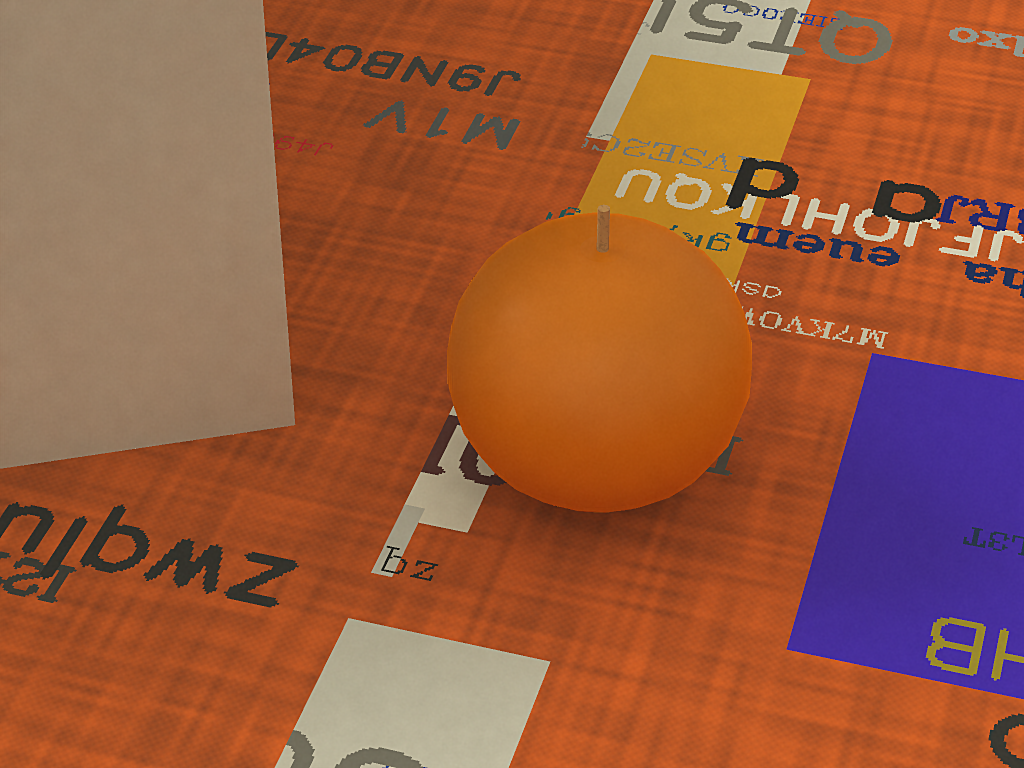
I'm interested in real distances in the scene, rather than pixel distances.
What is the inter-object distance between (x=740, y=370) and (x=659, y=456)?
26mm

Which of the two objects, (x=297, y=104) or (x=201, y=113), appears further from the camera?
(x=297, y=104)

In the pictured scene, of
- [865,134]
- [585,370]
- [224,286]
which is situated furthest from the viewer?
[865,134]

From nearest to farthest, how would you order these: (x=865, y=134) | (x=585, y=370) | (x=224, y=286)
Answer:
(x=585, y=370) < (x=224, y=286) < (x=865, y=134)

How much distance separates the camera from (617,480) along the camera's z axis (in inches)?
18.98

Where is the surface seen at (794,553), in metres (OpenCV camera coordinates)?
(0.060, 0.036, 0.501)

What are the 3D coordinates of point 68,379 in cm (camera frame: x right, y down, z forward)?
(-9.6, -0.1, 51.1)

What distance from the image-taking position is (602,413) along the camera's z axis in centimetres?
47.3

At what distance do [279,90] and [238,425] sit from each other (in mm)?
142

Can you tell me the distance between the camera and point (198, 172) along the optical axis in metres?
0.49

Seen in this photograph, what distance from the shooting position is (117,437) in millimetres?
524

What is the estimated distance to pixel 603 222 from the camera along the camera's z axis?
1.570 feet

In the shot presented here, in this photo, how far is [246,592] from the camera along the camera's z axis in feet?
1.61

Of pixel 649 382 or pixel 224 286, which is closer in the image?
pixel 649 382

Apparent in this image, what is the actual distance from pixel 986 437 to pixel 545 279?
0.382 ft

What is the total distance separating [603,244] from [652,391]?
0.107 ft

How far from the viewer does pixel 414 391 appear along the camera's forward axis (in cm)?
54.3

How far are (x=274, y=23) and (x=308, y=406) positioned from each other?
0.556 feet

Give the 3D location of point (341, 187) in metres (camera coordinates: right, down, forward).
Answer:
(-0.044, -0.050, 0.606)

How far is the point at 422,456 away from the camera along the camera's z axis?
525 mm

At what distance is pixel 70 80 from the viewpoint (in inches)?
18.33

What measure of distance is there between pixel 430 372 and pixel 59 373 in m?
0.09

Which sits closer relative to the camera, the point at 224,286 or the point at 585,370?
the point at 585,370
